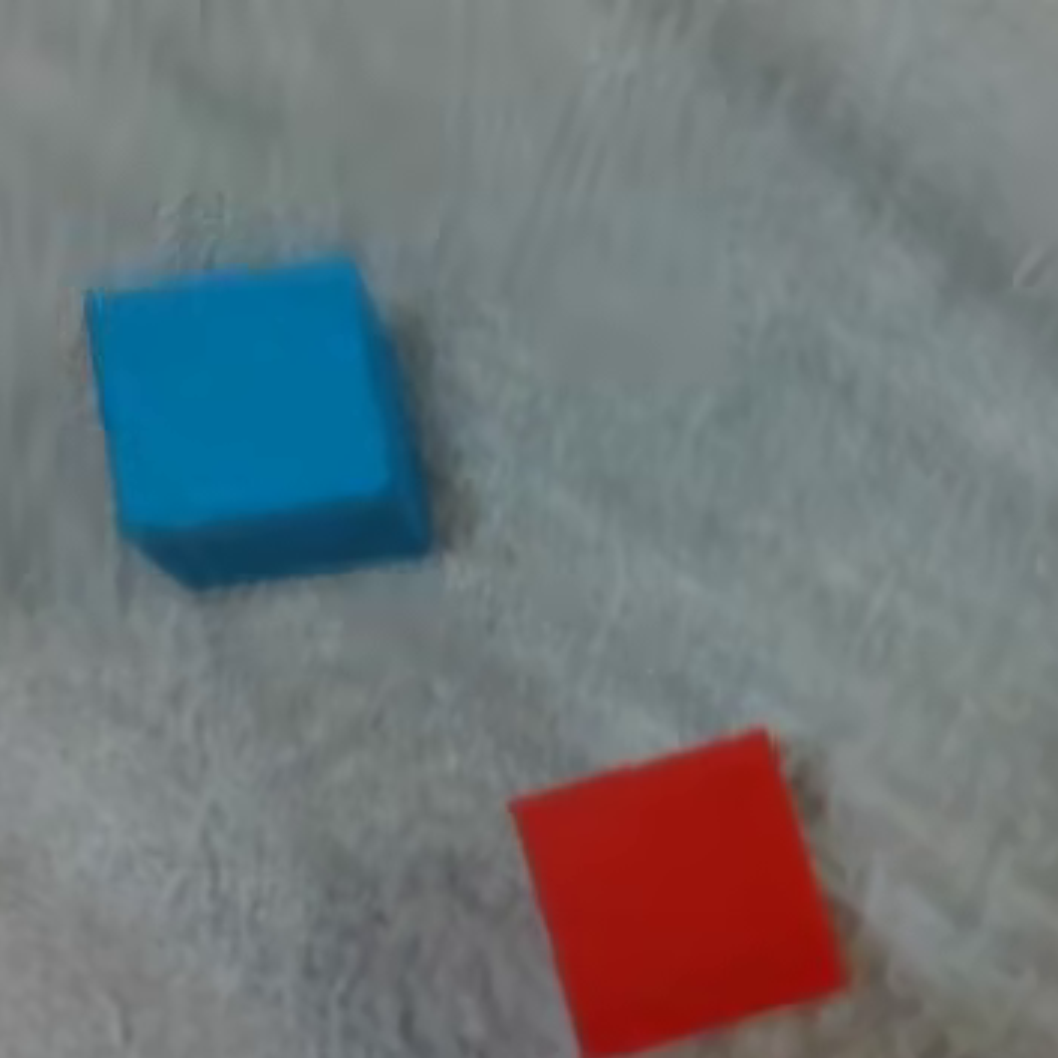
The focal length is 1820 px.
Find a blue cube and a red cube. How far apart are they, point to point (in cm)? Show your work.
Blue cube: at (252, 413), depth ≈ 26.0 cm
Red cube: at (673, 892), depth ≈ 28.1 cm
Offset across the image ≈ 9.2 cm
Depth offset = 28.1 - 26.0 = 2.1 cm
Distance = sqrt(offset across the image^2 + depth offset^2) = sqrt(9.2^2 + 2.1^2) = 9.4 cm
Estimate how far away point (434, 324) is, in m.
0.300
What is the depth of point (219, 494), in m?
0.259
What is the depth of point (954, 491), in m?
0.301
